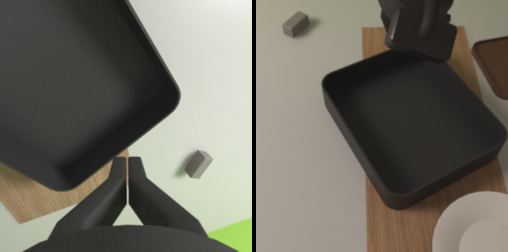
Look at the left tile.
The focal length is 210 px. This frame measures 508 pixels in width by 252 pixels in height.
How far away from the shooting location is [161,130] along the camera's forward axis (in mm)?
356

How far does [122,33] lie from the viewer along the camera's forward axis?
25.0 centimetres

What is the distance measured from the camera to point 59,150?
30.9cm

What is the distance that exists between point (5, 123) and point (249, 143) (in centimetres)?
46.1

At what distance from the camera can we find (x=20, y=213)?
0.356m

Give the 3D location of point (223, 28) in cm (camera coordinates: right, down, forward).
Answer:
(13.6, -13.6, 29.2)

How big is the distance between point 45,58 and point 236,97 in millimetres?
318

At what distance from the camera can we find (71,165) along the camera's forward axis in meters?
0.326

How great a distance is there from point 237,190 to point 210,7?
1.519 feet

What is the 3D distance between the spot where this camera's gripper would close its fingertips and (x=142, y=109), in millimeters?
192

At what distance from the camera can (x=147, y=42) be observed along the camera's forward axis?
0.222 m

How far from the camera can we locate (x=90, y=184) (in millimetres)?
371

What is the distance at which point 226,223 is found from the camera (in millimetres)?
635

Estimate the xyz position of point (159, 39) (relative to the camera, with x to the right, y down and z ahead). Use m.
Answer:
(0.044, -0.112, 0.273)

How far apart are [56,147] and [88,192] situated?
120 millimetres

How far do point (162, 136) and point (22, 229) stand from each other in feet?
0.982

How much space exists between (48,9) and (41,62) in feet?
0.182

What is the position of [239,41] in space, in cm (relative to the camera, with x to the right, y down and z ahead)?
(16.8, -12.5, 31.1)

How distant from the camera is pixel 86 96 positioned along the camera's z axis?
278 millimetres

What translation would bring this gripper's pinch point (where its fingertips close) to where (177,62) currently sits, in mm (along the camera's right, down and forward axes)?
(72, -117, 172)
